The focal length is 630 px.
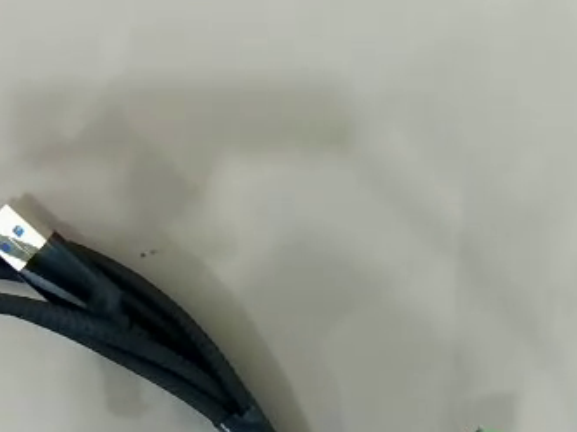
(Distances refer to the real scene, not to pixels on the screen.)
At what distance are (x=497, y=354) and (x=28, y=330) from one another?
126mm

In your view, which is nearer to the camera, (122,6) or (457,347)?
(122,6)

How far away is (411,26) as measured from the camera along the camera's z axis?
14.5cm

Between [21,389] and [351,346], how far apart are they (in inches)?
3.51

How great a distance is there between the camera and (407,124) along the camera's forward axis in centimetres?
15.0

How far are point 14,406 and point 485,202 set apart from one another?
13.6 cm

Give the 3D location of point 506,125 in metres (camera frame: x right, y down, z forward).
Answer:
(0.055, -0.023, 0.152)

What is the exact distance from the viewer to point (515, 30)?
0.147 m

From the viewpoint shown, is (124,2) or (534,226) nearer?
(124,2)

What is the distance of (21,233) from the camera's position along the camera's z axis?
131 millimetres

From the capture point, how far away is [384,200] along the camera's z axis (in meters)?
0.153

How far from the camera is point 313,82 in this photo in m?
0.146

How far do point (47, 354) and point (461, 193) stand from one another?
0.114m

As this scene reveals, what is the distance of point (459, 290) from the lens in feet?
0.523

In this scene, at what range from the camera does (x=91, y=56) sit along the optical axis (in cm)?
13.9

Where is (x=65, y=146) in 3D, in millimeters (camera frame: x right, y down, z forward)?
(-53, -17, 143)

